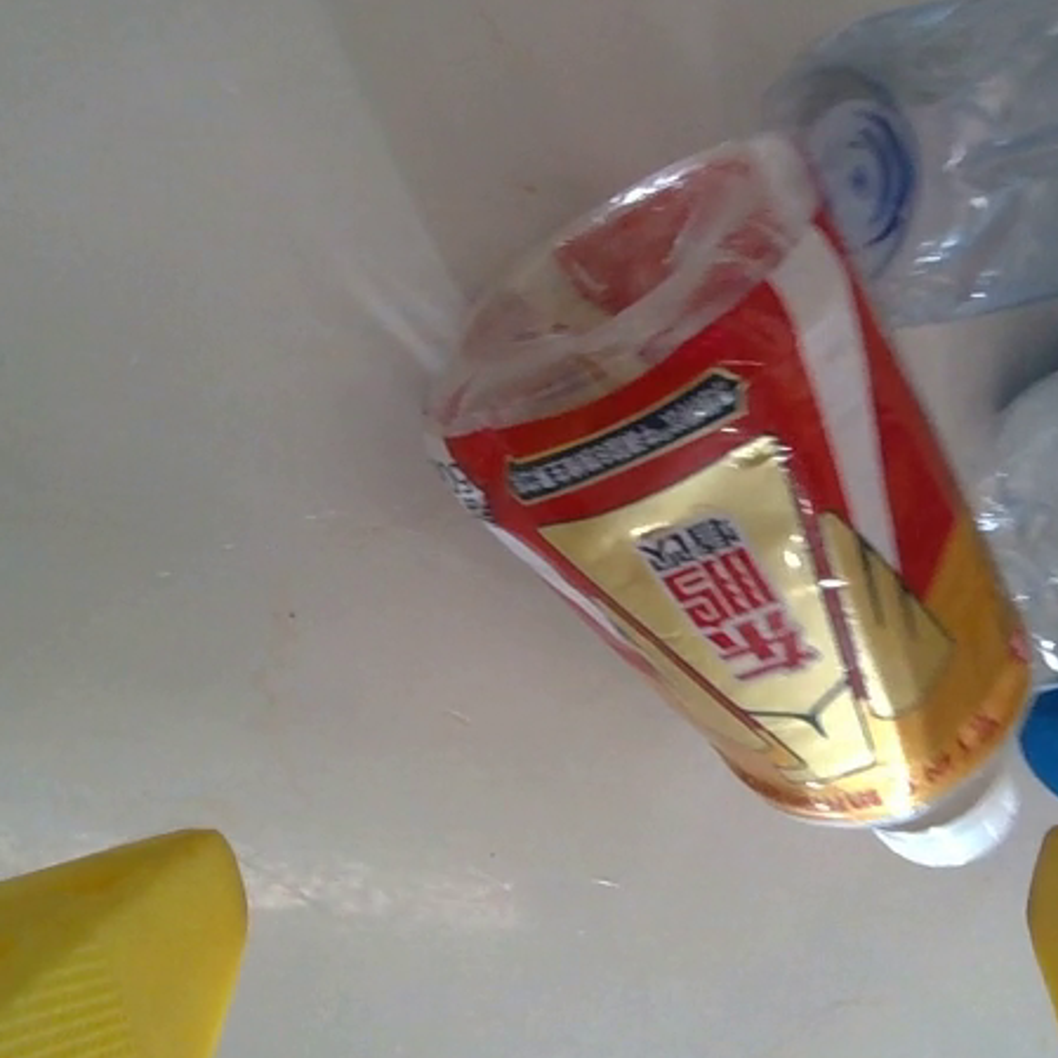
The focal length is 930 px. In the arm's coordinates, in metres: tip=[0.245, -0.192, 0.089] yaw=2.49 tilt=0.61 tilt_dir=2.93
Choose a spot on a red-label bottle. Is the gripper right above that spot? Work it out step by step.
Red-label bottle: at (748, 578)
Going straight down, the gripper lands at: (405, 673)
Offset right in the image ≈ 0.027 m
Offset up in the image ≈ 0.024 m
Image right, in the arm's axes = (cos(yaw), sin(yaw)) = (cos(2.49), sin(2.49)) = (-0.795, 0.606)
Image up, in the arm's axes = (-sin(yaw), cos(yaw)) = (-0.606, -0.795)
Move = offset right · image right + offset up · image up = 0.027 · (-0.795, 0.606) + 0.024 · (-0.606, -0.795) = (-0.036, -0.003) m
New position = tip + move = (0.245, -0.192) + (-0.036, -0.003) = (0.209, -0.195) m
Length of the move = √((-0.036)² + (-0.003)²) = 0.036 m
Lined up (within 0.02 m)? 0.036 ≥ 0.02, so no
